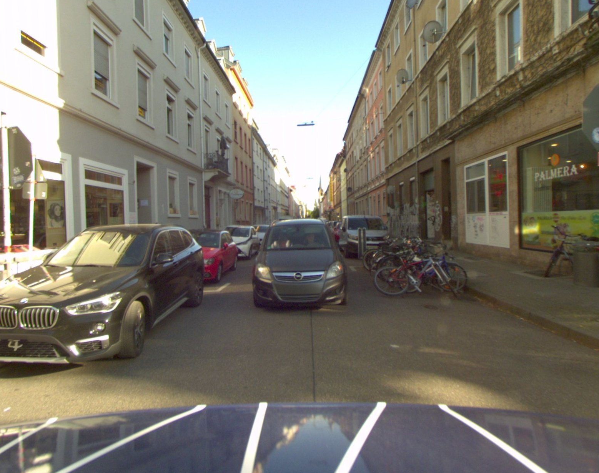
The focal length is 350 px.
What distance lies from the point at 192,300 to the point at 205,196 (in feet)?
46.7

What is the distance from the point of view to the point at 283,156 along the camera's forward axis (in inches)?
2804

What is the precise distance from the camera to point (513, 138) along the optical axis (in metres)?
10.2

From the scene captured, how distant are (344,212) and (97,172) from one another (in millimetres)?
56589

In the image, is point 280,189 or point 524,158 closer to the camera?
point 524,158

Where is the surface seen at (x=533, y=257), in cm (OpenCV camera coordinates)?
(592, 52, 974)

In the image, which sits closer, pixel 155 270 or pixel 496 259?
pixel 155 270

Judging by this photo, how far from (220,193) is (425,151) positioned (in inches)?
524

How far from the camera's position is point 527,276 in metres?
9.45

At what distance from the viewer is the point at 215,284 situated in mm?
9176

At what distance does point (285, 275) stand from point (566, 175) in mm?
6895

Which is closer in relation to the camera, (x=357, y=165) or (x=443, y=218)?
(x=443, y=218)

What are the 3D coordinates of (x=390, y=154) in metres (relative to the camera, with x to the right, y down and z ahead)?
(6.32, -5.93, 25.89)

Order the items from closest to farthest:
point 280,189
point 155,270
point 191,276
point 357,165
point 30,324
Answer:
point 30,324
point 155,270
point 191,276
point 357,165
point 280,189

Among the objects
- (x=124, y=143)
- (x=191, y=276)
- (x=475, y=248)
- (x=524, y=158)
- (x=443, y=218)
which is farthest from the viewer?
(x=443, y=218)

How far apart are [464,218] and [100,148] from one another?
41.5ft

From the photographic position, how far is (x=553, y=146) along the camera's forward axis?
29.3 ft

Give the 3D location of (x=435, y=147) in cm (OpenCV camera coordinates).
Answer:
(605, -410, 1673)

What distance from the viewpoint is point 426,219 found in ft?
62.8

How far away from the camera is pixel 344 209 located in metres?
64.5

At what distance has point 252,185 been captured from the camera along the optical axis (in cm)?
3635

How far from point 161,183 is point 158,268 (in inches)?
414

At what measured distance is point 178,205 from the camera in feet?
52.3
